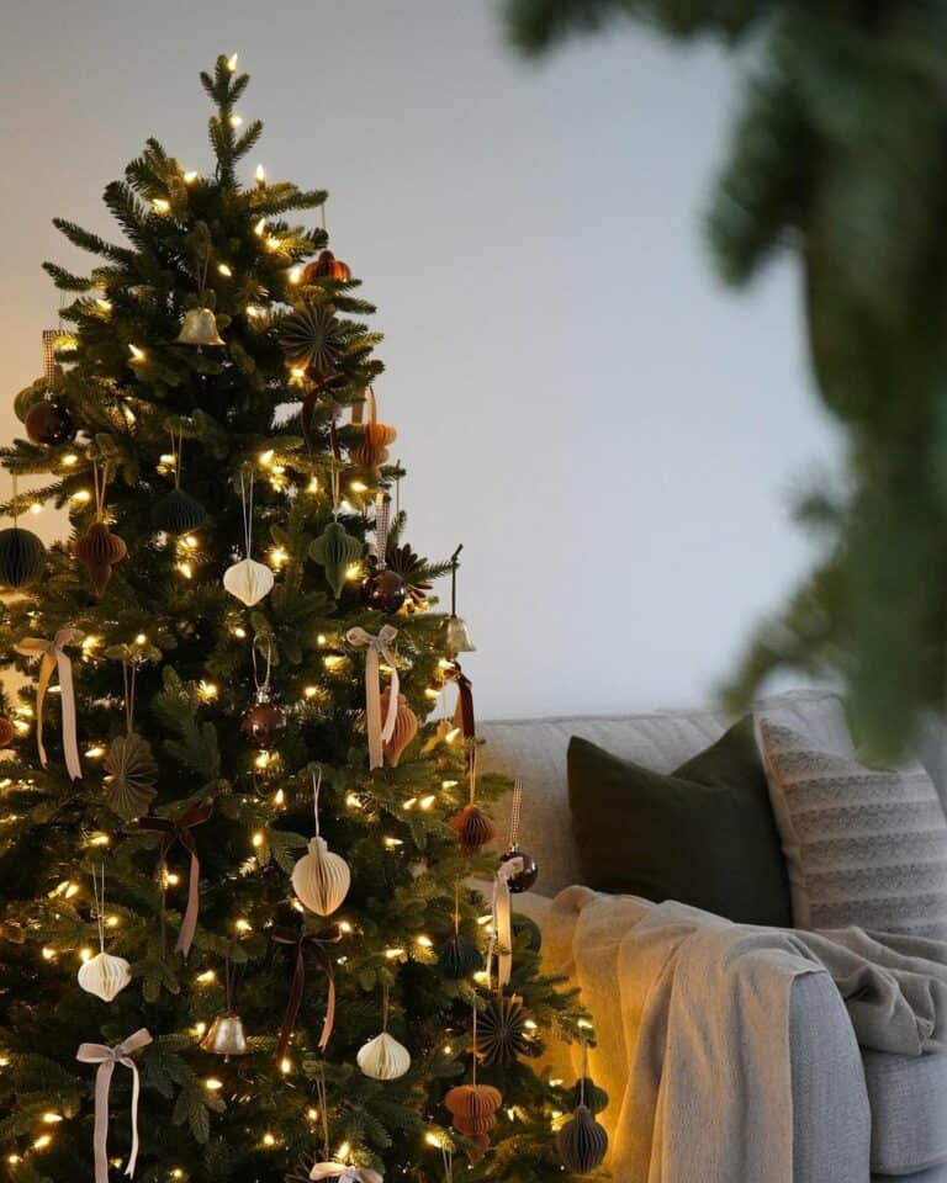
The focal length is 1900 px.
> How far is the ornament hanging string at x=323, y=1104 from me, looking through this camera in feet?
around 9 feet
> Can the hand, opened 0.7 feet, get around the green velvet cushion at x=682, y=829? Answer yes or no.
no
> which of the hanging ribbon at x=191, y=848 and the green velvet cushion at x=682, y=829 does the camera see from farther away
the green velvet cushion
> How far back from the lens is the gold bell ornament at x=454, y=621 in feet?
around 10 feet
